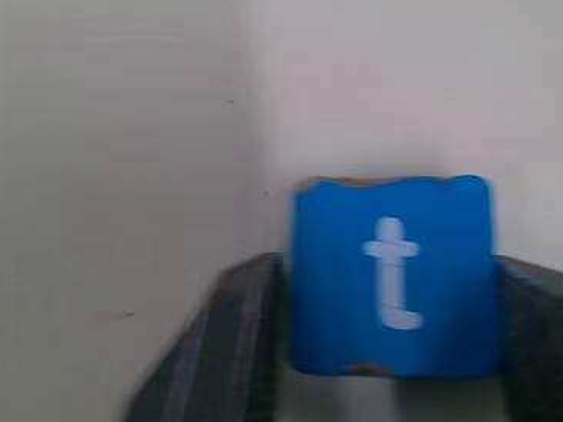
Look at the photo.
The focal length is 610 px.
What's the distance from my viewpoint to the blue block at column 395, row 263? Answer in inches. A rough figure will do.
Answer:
about 4 in
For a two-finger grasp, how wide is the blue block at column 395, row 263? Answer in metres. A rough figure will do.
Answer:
about 0.03 m
